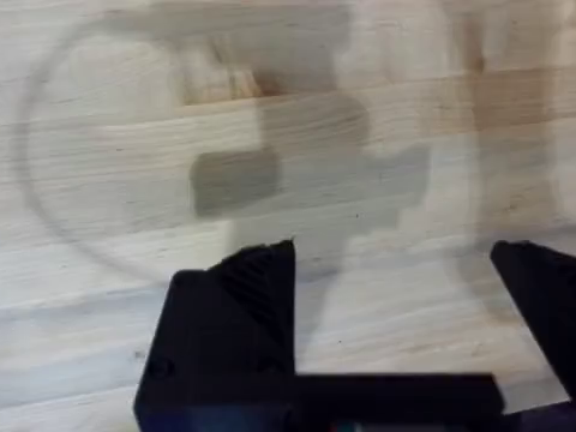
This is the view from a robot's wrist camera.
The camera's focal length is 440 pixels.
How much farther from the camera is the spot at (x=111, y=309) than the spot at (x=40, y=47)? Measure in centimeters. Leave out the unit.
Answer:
6.3
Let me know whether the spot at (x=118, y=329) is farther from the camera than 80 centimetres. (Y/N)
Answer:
N
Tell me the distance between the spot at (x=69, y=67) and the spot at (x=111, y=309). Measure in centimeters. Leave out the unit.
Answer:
18.6
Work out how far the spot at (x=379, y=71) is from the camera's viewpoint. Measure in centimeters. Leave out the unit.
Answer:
33.8
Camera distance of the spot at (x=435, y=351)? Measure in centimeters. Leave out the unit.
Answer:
42.6
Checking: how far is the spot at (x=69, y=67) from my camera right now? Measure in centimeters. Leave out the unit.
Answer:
30.3
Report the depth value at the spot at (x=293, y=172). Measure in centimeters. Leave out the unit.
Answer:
35.0
